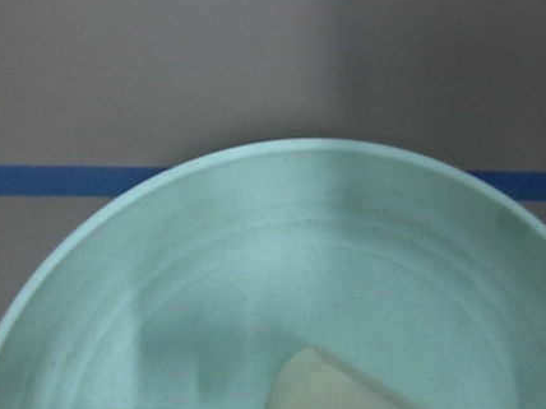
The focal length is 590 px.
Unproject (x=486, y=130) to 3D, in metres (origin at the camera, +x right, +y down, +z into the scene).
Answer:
(0.071, -0.025, 0.195)

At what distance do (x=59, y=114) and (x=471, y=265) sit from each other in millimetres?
141

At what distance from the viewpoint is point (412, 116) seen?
0.641ft

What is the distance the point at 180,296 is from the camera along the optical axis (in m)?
0.188

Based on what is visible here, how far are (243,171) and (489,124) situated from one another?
0.281 ft

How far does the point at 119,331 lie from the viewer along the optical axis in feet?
0.609

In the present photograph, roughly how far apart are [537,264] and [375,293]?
0.164ft

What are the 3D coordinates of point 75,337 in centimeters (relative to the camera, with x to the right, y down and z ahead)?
(-6.0, 4.1, 18.1)

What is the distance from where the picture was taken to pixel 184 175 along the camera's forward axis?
6.60 inches

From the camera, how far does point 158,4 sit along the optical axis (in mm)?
197

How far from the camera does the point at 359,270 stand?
189mm

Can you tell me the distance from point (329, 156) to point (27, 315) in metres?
0.097

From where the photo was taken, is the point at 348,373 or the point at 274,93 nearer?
the point at 348,373

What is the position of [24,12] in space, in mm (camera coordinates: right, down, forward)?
(-80, -62, 196)

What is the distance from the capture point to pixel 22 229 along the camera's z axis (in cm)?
19.2

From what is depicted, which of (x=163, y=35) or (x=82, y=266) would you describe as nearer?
(x=82, y=266)

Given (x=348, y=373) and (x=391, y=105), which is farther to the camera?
(x=391, y=105)

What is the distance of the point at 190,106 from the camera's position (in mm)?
195

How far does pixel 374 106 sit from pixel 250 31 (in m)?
0.048

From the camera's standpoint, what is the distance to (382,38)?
19.7 cm

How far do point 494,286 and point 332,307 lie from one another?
0.052 m
